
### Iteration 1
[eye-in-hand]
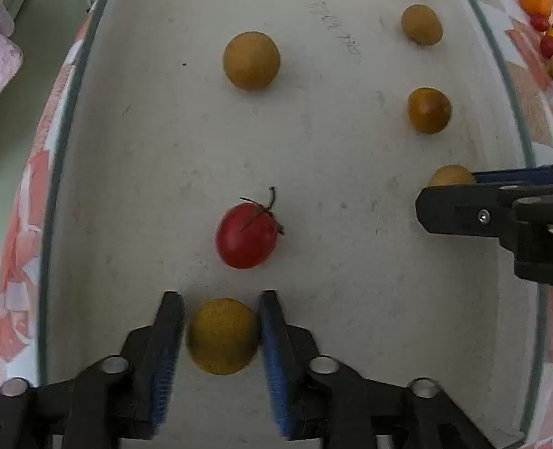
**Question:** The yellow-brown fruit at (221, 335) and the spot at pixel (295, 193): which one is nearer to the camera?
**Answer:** The yellow-brown fruit at (221, 335).

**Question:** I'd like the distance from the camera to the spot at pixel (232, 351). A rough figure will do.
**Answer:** 11 centimetres.

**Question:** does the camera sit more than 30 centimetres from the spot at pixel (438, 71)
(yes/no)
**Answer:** No.

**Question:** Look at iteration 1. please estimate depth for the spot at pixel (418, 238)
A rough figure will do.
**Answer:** 15 centimetres.


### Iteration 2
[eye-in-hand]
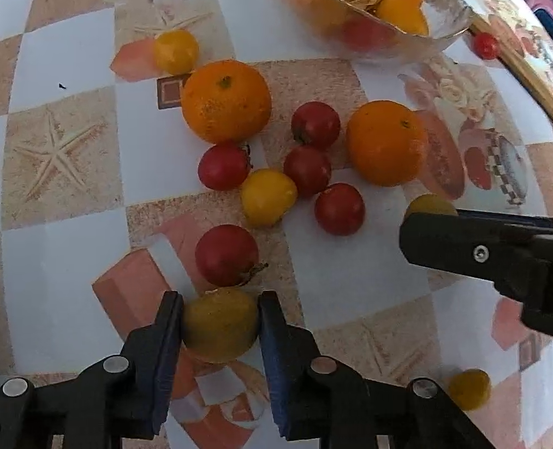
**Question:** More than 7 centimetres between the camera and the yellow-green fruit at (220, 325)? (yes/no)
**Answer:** Yes.

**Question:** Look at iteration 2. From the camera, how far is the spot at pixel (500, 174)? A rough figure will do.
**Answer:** 18 centimetres.


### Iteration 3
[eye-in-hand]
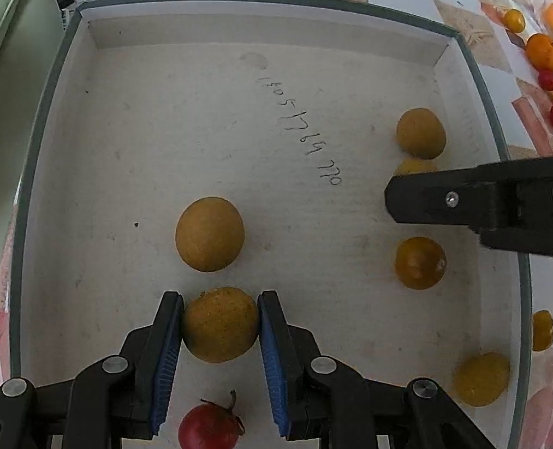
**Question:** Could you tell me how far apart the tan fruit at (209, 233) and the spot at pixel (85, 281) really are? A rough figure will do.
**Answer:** 6 centimetres.

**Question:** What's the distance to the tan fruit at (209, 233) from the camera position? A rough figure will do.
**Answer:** 11 centimetres.

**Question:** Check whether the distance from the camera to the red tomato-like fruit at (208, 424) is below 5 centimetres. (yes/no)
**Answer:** No.

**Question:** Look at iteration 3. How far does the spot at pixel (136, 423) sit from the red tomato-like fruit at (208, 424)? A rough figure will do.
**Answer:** 5 centimetres.

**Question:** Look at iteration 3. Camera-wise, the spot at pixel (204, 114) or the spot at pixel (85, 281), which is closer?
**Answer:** The spot at pixel (85, 281).

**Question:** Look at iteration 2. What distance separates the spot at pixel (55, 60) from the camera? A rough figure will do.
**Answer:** 14 centimetres.

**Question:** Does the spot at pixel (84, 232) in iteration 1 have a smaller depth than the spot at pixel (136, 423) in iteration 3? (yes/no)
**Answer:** No.

